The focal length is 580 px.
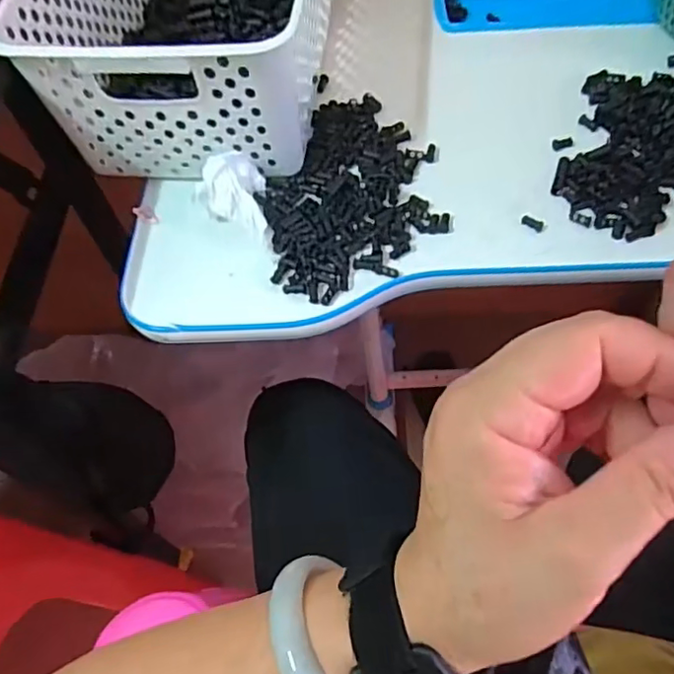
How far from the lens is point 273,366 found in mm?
883

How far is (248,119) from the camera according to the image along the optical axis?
0.456 metres

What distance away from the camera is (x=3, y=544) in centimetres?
58.3

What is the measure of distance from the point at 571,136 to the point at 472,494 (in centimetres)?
43.1

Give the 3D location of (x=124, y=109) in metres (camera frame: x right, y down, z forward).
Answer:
(-0.145, -0.155, 0.463)

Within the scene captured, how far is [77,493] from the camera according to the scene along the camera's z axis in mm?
837

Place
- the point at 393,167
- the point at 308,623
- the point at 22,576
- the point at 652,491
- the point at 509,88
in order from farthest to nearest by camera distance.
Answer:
the point at 22,576 > the point at 509,88 > the point at 393,167 > the point at 308,623 > the point at 652,491

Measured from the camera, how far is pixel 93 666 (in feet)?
0.762

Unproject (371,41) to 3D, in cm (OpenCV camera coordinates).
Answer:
(4.0, -27.5, 60.9)

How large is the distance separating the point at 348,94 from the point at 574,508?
0.493m

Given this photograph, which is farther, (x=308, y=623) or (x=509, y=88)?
(x=509, y=88)

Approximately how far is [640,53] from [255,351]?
0.588 meters

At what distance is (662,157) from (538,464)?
16.28 inches

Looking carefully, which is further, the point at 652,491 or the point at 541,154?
the point at 541,154

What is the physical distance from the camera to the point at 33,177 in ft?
2.401

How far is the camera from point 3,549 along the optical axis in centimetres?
58.1

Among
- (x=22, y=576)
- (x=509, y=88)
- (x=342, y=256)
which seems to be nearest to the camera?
(x=342, y=256)

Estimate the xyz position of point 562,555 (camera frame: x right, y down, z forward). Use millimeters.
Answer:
(58, 56, 136)

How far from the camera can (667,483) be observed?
13.6 centimetres

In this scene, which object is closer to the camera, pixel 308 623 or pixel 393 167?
pixel 308 623

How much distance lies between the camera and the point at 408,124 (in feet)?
1.733

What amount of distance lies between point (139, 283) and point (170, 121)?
0.117 metres

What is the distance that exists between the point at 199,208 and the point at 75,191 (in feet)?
1.228
